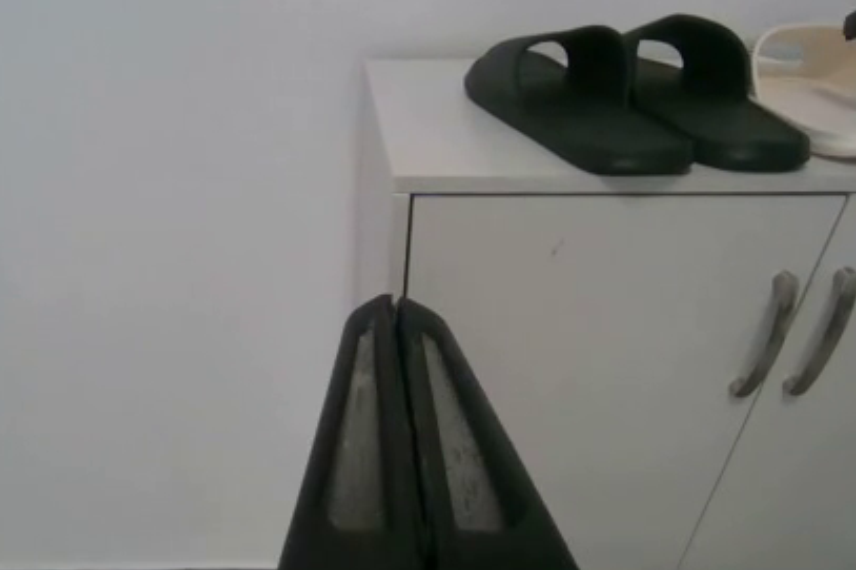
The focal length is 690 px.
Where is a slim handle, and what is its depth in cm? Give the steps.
Location: (800, 381)
Opposite edges: (796, 394), (854, 272)
Size in pixels = sqrt((854 - 796)^2 + (394 - 272)^2) = 135 px
True size ≈ 7.3 cm
Depth = focal length * true size / size in pixels = 690 * 7.3 / 135 = 37.3 cm
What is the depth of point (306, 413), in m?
0.669
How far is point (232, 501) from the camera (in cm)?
74.0
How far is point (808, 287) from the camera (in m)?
0.345
